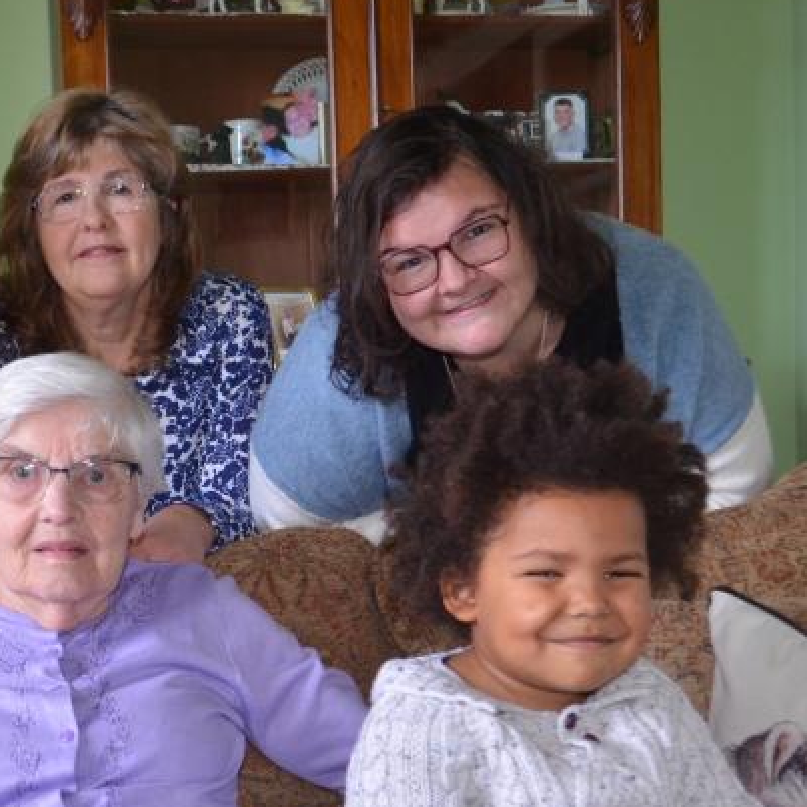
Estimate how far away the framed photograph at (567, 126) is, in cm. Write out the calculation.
Endpoints: (564, 92), (564, 162)
Physical span ≈ 16.0 cm
Apparent span = 162 − 92 = 70 px
Focal length ≈ 1710 px
Depth = focal length × physical span ÷ apparent span = 1710 × 16.0 ÷ 70 = 390.9 cm
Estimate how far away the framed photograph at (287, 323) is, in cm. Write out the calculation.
Endpoints: (282, 292), (282, 362)
Physical span ≈ 15.8 cm
Apparent span = 362 − 292 = 70 px
Depth = focal length × physical span ÷ apparent span = 1710 × 15.8 ÷ 70 = 386.0 cm
